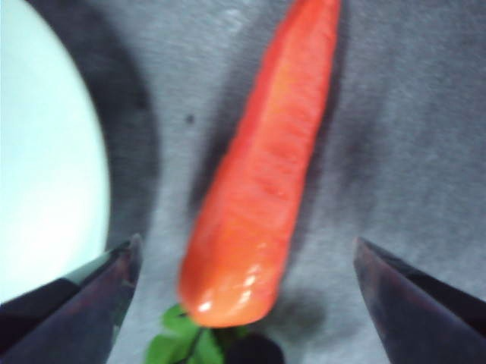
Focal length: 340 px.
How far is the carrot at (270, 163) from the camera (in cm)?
12.9
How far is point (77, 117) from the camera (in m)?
0.144
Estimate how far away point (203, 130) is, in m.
0.153
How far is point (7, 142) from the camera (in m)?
0.165
